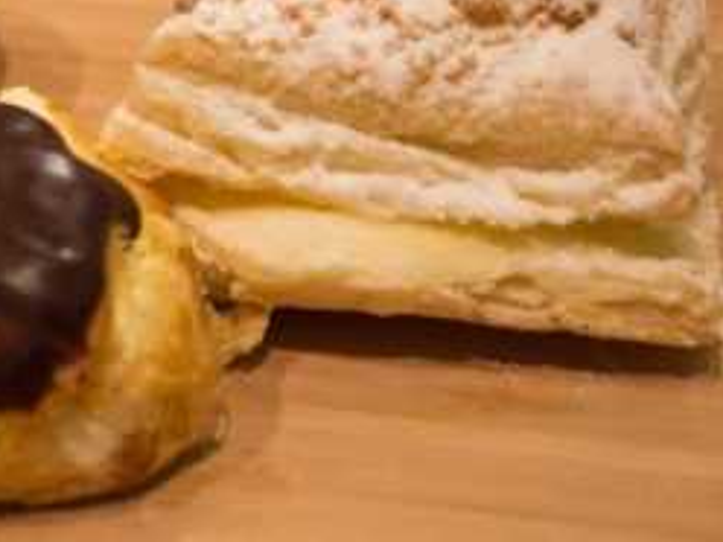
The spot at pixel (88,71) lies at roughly four hundred fifty-three millimetres from the camera.
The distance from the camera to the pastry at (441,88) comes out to three hundred sixty-six millimetres.
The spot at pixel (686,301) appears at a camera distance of three hundred sixty-six millimetres.
